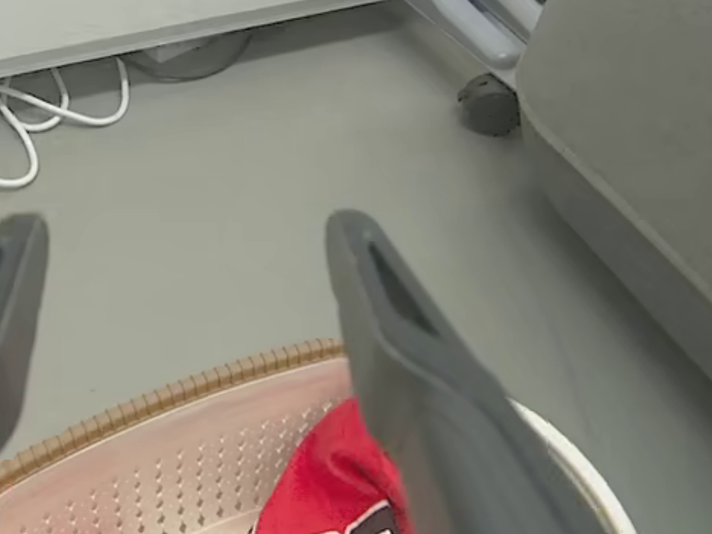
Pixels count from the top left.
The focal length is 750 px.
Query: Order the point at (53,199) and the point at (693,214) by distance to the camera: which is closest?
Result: The point at (693,214).
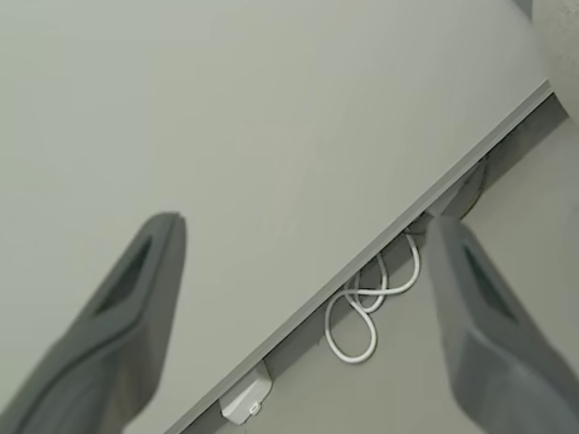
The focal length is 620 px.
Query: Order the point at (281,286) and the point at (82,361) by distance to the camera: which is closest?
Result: The point at (82,361).
